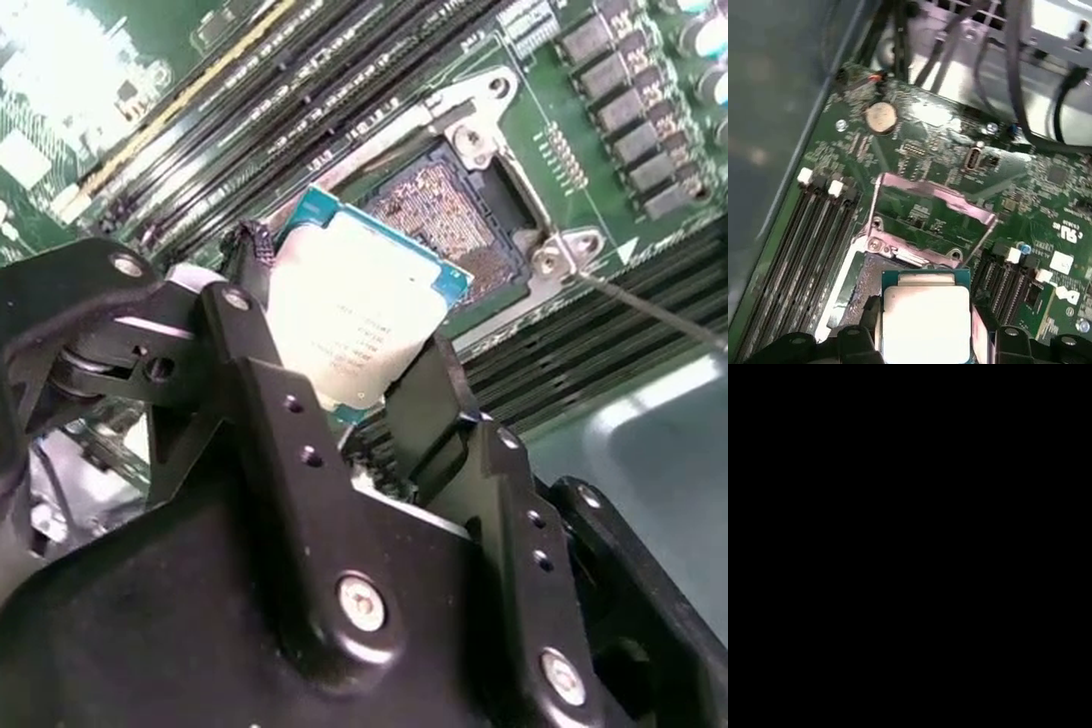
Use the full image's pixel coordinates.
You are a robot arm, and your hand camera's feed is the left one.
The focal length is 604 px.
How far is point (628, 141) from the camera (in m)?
0.158
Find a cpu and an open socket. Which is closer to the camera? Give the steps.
Cpu: pixel (367, 311), depth ≈ 14.9 cm
Open socket: pixel (455, 203), depth ≈ 17.3 cm
Comparison: 14.9 < 17.3
Closer to the camera: cpu
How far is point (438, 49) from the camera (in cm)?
15.2
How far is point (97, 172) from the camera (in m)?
0.170
